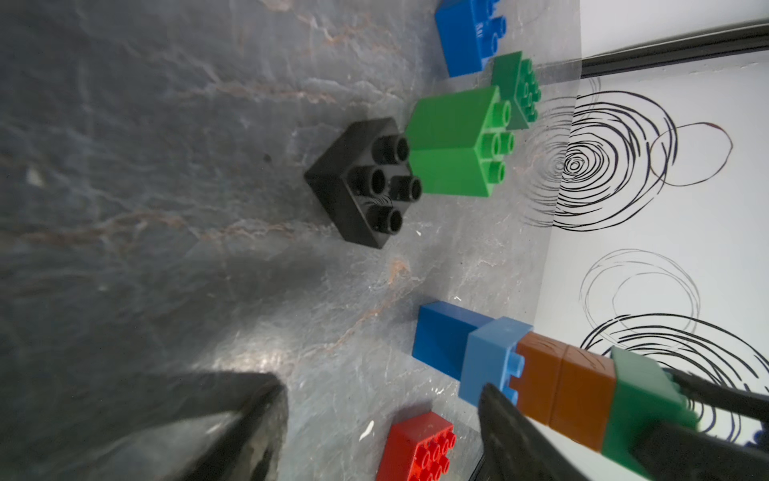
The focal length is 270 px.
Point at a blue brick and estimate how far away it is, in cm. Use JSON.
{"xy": [471, 32], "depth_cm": 13.4}
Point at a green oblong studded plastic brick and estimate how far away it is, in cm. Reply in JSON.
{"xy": [650, 401], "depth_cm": 10.4}
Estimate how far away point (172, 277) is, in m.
0.066
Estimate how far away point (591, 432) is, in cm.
11.4
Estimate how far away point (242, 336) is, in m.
0.082
